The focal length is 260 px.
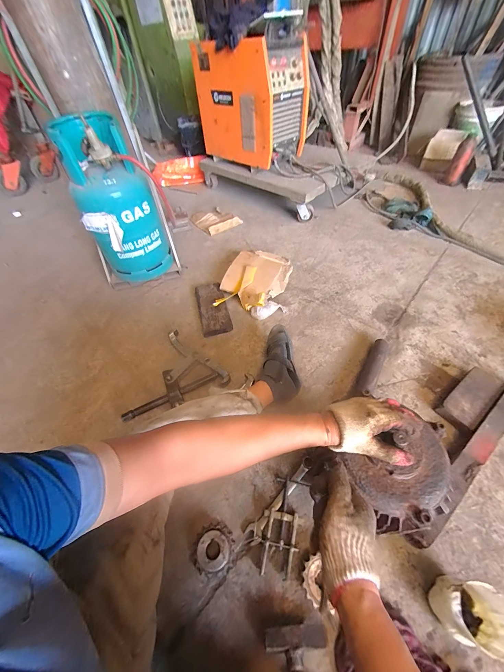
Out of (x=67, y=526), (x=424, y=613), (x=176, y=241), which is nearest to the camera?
(x=67, y=526)

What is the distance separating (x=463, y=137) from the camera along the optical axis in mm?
1897

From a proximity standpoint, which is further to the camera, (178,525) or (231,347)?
(231,347)

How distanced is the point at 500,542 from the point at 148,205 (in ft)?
4.938

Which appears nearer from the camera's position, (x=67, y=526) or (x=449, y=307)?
(x=67, y=526)

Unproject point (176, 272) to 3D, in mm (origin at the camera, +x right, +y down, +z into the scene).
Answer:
(-388, -323, 1311)

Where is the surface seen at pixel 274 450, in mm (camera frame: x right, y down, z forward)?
(35, 176, 394)

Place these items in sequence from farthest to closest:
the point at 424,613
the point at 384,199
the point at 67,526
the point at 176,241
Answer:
the point at 384,199 > the point at 176,241 > the point at 424,613 > the point at 67,526

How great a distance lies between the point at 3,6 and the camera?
3.208 ft

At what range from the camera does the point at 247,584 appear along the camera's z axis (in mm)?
566

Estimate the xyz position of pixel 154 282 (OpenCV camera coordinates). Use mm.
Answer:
(-484, -268, 1273)

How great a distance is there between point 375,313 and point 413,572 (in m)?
0.809

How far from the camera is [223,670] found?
1.618 feet

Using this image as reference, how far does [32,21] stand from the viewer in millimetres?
897

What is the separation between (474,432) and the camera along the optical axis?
71.0 cm

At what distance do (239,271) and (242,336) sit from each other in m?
0.342

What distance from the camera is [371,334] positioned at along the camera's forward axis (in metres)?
1.002

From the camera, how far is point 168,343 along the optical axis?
1.035 metres

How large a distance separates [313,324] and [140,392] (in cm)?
69.8

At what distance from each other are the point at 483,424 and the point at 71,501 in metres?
0.948

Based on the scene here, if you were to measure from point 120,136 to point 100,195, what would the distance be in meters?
0.260

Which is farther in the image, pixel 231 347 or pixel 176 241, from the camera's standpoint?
pixel 176 241

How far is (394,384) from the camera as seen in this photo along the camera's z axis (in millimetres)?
860
